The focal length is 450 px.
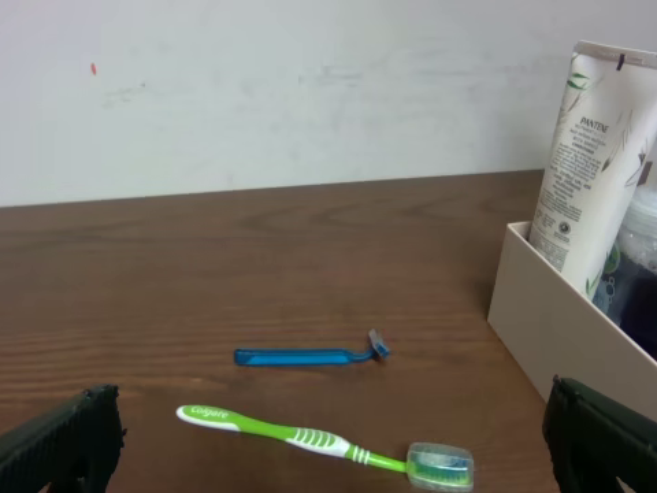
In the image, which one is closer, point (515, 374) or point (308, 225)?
point (515, 374)

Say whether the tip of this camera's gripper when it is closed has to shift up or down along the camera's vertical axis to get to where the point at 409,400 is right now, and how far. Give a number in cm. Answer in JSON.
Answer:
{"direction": "down", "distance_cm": 7.1}

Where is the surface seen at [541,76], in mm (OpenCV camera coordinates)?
(274, -220, 573)

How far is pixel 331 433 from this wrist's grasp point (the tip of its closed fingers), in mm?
206

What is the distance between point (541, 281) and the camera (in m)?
0.28

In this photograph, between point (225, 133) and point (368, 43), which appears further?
point (225, 133)

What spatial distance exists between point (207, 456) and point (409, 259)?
10.56 inches

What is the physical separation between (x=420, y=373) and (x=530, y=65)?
0.45 m

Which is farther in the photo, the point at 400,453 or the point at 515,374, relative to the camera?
the point at 515,374

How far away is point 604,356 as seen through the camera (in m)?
0.24

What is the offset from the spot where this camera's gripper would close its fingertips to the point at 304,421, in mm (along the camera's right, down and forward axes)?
(-14, 81, 196)

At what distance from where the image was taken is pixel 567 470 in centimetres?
7.9

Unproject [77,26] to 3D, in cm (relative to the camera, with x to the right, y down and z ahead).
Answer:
(-27.8, -24.3, 48.4)

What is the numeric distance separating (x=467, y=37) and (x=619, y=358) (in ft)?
1.45

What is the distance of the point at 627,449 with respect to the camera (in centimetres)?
6.5

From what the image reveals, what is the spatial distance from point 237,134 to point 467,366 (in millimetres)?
398

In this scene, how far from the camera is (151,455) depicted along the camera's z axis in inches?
10.71

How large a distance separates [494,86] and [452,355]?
1.282 feet

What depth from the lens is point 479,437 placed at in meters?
0.28

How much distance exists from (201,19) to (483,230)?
1.297ft

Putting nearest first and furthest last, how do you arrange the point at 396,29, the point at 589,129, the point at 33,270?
the point at 589,129, the point at 33,270, the point at 396,29

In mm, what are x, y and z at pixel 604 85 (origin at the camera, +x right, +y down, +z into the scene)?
(152, -89, 245)

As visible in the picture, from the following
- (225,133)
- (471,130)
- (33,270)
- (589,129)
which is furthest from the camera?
(471,130)

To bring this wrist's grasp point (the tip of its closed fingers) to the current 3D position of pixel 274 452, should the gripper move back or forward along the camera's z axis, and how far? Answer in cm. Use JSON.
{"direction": "forward", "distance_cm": 17.6}

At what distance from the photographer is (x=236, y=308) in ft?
1.29

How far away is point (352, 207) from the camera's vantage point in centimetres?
55.9

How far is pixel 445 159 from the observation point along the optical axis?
0.62 meters
